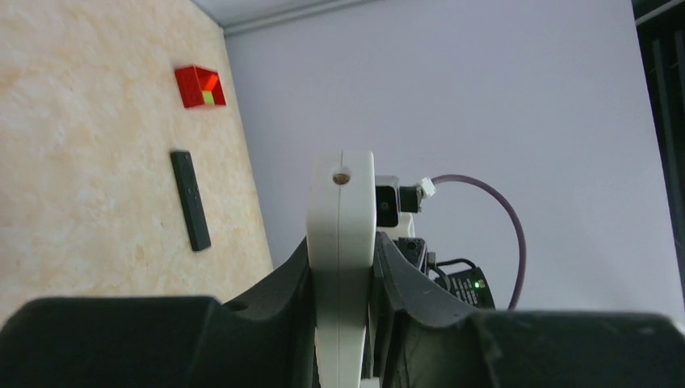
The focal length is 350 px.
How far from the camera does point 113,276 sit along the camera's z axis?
1.162ft

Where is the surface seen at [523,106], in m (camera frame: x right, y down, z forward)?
(0.413, -0.206, 0.815)

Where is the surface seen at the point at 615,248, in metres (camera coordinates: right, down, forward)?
(0.638, 0.130, 0.822)

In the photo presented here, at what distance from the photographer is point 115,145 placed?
395 mm

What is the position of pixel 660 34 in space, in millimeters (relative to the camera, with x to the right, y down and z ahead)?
(1868, -955, 2068)

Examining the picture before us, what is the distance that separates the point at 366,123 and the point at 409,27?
0.247 metres

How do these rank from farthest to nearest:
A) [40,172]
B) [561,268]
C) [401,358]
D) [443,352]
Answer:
1. [561,268]
2. [40,172]
3. [401,358]
4. [443,352]

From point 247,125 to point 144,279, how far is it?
53.5 cm

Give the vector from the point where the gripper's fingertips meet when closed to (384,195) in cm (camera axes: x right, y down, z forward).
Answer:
(3.1, -1.8, 15.2)

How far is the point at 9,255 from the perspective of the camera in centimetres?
26.2

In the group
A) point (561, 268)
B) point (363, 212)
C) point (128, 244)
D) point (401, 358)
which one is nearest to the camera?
point (401, 358)

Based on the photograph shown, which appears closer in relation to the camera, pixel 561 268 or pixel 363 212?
pixel 363 212

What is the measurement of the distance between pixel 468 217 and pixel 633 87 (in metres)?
0.478

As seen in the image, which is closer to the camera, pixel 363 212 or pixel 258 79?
pixel 363 212

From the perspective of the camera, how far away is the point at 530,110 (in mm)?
814

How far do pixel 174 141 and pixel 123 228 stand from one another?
17.8 cm

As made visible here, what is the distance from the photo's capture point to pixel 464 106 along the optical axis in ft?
2.709

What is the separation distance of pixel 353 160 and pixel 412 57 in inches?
31.23

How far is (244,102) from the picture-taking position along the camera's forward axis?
863 millimetres

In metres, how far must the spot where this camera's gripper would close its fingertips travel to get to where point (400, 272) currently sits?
0.045

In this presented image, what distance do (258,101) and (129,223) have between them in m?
0.539

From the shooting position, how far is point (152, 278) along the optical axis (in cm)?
41.2

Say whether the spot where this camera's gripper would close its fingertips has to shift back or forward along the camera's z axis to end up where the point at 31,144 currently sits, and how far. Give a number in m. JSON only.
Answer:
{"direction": "forward", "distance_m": 0.146}

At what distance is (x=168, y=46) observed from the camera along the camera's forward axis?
0.549m

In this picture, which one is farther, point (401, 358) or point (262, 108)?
point (262, 108)

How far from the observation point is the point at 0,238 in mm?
259

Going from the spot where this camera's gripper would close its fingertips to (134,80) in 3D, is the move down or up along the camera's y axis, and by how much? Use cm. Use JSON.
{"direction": "up", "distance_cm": 16.6}
